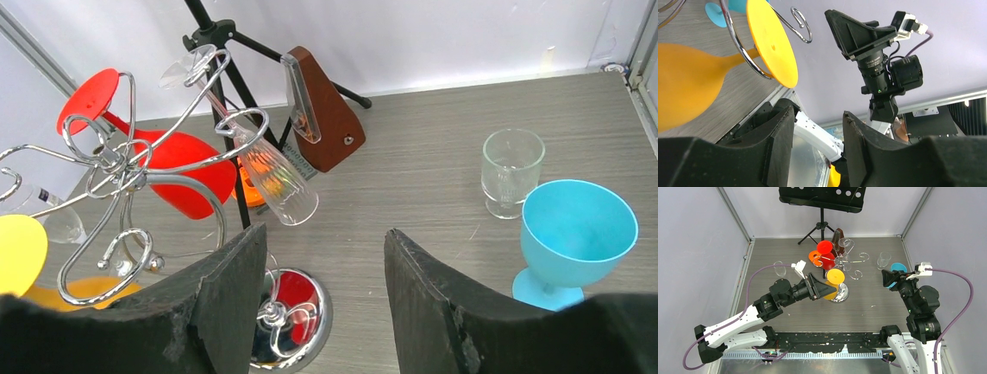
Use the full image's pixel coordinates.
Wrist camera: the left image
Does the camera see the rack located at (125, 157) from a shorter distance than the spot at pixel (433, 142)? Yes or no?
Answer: yes
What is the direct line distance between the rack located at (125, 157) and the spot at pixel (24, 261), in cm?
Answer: 9 centimeters
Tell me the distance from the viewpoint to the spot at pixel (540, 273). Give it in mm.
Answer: 356 millimeters
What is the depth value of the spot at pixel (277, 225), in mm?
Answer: 625 millimeters
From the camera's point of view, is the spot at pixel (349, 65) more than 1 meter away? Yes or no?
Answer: no
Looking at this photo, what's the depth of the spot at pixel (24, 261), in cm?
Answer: 22 centimeters
